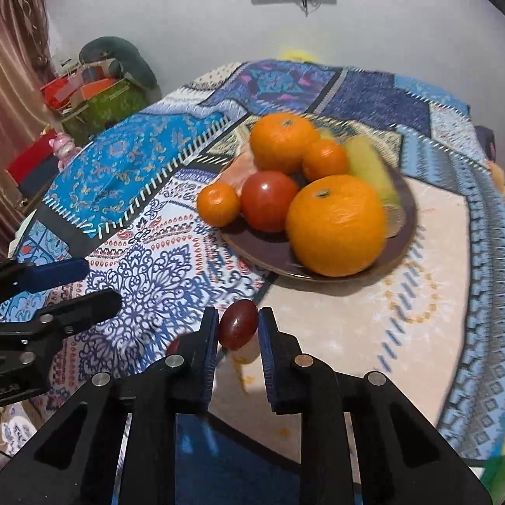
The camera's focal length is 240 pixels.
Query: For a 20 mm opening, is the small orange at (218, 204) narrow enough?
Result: no
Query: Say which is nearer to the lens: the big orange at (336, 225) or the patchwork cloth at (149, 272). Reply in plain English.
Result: Comparing the big orange at (336, 225) and the patchwork cloth at (149, 272), the smaller distance from the camera belongs to the big orange.
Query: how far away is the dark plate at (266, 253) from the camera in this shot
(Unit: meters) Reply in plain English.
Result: The distance from the camera to the dark plate at (266, 253) is 0.175 m.
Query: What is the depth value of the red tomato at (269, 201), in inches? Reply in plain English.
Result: From where the picture was taken, the red tomato at (269, 201) is about 6.5 in away.
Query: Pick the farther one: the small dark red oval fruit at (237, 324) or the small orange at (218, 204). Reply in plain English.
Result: Of the two, the small dark red oval fruit at (237, 324) and the small orange at (218, 204), the farther is the small orange.
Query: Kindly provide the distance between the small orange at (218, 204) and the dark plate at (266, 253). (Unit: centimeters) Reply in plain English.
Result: The small orange at (218, 204) and the dark plate at (266, 253) sit about 4.9 cm from each other.
